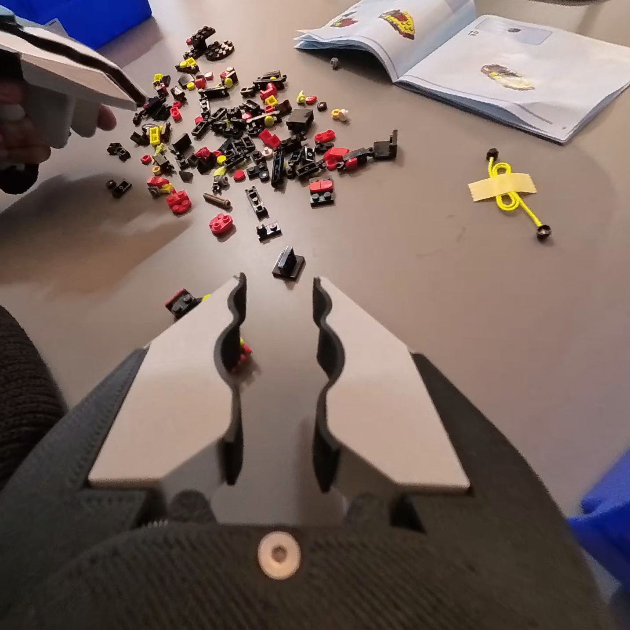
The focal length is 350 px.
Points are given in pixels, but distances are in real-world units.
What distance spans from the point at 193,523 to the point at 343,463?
0.099 feet

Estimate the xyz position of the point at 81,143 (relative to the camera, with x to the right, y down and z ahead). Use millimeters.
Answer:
(-232, -170, 326)

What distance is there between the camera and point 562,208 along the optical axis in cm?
21.4

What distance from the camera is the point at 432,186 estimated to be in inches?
9.28

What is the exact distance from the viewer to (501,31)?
295 mm

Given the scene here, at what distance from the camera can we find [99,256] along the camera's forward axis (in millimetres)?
249

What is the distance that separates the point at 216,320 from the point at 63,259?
22.6 centimetres

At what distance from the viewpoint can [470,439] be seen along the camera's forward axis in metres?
0.074

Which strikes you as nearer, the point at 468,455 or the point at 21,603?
the point at 21,603

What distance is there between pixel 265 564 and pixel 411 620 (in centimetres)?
2.0

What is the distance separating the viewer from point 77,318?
224mm

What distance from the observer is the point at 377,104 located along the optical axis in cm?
28.4

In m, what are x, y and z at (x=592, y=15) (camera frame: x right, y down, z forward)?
(0.212, -0.233, 0.295)

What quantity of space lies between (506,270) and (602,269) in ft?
0.139

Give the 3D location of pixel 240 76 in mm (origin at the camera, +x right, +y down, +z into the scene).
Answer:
(-75, -233, 338)

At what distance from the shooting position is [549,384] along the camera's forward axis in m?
0.170

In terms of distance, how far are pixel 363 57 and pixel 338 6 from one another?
11.0 cm

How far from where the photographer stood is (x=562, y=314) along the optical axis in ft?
0.606

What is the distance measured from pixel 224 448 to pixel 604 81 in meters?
0.331
